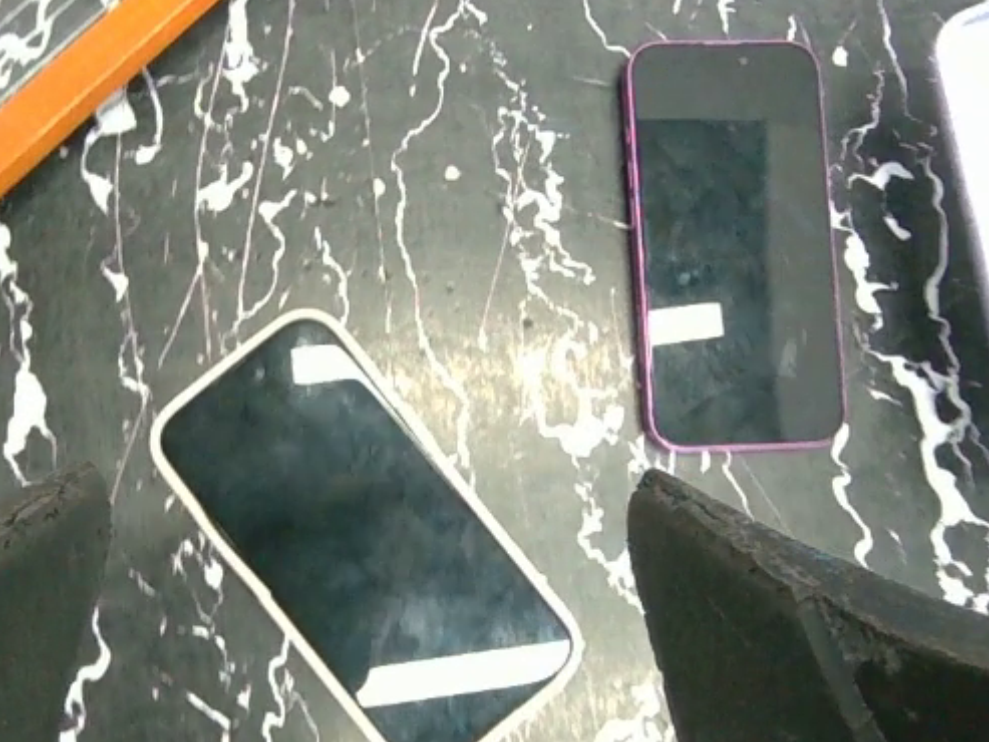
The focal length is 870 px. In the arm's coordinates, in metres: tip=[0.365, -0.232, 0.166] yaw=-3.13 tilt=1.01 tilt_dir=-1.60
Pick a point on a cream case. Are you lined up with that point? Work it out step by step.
Cream case: at (364, 538)
Where the gripper would land, going straight down: (345, 494)
Gap right in the picture ≈ 0.006 m
Gap up in the picture ≈ -0.014 m
Picture right, in the arm's axes = (cos(yaw), sin(yaw)) = (cos(-3.13), sin(-3.13)) = (-1.000, -0.012)
Picture up, in the arm's axes = (-sin(yaw), cos(yaw)) = (0.012, -1.000)
Move = gap right × picture right + gap up × picture up = 0.006 × (-1.000, -0.012) + (-0.014) × (0.012, -1.000) = (-0.006, 0.014) m
Goal = tip + move = (0.365, -0.232) + (-0.006, 0.014) = (0.359, -0.218) m
Length of the move = √((-0.006)² + 0.014²) = 0.015 m
Lined up (within 0.02 m)? 0.015 < 0.02, so yes
